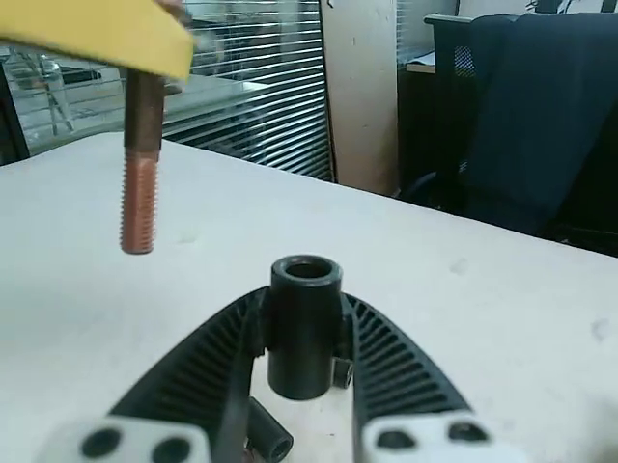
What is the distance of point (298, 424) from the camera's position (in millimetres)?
246

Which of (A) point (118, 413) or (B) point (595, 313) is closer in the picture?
(A) point (118, 413)

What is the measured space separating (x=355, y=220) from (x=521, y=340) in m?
0.221

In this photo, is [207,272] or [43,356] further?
[207,272]

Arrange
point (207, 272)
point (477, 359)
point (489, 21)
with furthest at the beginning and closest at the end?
point (489, 21)
point (207, 272)
point (477, 359)

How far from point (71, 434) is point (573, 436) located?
0.891 ft

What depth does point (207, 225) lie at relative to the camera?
18.84 inches

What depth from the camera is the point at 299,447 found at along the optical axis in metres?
0.234

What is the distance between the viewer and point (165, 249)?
0.432m

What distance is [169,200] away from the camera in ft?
1.751

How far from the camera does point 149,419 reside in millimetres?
80

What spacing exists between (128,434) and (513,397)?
26.2 centimetres

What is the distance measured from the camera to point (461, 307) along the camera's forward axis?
0.353 metres

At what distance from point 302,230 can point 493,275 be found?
196 mm

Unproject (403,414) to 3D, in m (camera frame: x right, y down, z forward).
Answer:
(0.016, 0.035, 0.083)

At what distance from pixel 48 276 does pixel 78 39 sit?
0.370 meters

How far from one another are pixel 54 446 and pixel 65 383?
25.4cm

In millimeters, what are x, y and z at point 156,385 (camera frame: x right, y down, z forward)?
(-33, 31, 89)

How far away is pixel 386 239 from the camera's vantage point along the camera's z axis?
45.3 centimetres

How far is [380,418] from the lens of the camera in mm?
81

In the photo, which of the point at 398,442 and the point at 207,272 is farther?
the point at 207,272

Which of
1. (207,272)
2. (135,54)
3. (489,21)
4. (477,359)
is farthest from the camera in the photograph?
(489,21)

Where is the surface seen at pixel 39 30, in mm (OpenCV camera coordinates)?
(-50, -36, 78)
